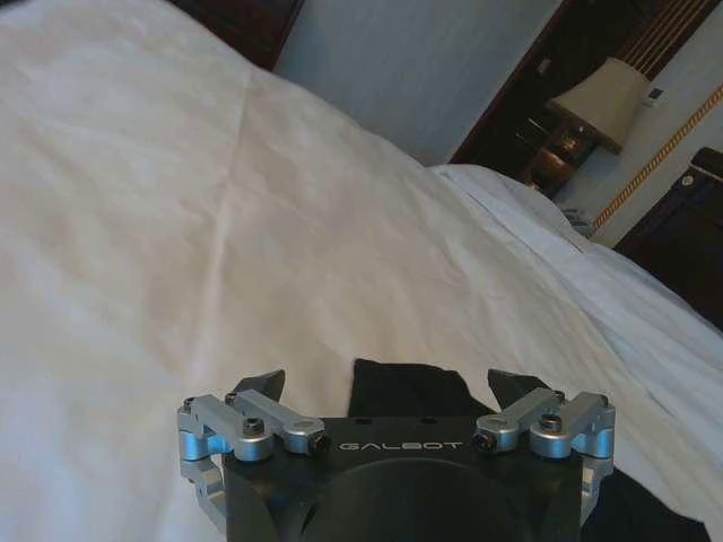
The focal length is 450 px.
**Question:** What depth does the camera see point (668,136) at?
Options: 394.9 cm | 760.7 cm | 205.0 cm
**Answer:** 205.0 cm

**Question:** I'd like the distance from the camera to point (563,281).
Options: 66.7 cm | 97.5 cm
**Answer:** 97.5 cm

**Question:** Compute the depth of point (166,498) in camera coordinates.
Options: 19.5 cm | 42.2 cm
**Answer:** 19.5 cm

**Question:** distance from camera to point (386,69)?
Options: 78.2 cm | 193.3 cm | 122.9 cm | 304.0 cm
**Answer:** 304.0 cm

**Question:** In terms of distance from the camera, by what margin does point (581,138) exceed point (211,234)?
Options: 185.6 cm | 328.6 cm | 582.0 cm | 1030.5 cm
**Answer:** 185.6 cm

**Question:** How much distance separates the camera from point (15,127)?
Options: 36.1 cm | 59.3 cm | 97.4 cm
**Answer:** 36.1 cm

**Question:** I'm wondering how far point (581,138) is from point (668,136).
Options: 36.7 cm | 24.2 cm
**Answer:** 36.7 cm

